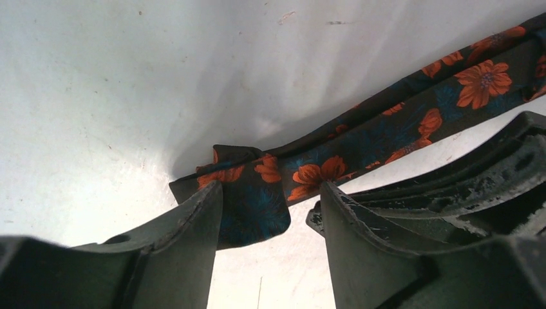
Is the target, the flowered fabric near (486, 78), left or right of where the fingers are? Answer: right
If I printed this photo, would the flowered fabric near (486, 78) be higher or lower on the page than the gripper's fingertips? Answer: higher
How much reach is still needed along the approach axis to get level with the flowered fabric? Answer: about 7.9 centimeters
